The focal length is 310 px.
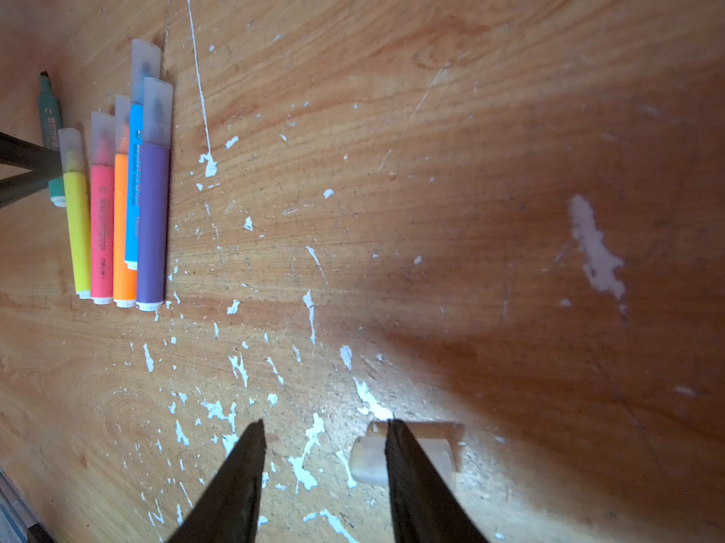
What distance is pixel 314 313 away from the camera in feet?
0.45

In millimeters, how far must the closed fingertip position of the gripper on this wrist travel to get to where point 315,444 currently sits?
56

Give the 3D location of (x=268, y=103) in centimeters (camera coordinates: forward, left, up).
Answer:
(14.2, 4.6, 7.7)

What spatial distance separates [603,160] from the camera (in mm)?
92

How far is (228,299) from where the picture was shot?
163mm

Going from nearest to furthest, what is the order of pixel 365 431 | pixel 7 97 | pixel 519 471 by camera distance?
pixel 519 471
pixel 365 431
pixel 7 97

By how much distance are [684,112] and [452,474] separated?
117mm

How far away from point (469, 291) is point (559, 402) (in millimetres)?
39

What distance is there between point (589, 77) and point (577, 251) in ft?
0.15

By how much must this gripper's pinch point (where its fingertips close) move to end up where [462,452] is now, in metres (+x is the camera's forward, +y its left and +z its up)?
(0.019, -0.047, -0.012)

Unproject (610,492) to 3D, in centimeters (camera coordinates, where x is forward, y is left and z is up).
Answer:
(9.7, -6.9, -5.8)

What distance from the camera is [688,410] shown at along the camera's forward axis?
8.9 cm

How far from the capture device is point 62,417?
0.29 metres

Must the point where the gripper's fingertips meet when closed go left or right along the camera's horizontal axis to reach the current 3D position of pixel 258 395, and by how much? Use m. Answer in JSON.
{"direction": "left", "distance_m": 0.043}

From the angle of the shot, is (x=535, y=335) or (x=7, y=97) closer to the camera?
(x=535, y=335)

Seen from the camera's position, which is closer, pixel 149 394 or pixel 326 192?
pixel 326 192

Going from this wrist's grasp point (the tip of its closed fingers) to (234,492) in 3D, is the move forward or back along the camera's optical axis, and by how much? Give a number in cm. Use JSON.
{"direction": "back", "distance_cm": 3.0}

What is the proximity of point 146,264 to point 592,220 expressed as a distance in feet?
0.72

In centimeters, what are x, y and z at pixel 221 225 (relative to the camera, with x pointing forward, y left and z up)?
(16.2, 8.0, 2.4)

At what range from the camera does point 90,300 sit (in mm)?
243

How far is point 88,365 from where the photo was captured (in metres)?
0.25

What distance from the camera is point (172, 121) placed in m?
0.18

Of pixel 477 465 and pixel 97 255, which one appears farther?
pixel 97 255

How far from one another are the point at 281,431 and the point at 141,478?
16.3cm

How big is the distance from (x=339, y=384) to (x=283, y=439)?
0.05 meters

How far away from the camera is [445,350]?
0.11 m

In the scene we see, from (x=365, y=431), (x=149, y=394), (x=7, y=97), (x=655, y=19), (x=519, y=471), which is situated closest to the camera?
(x=655, y=19)
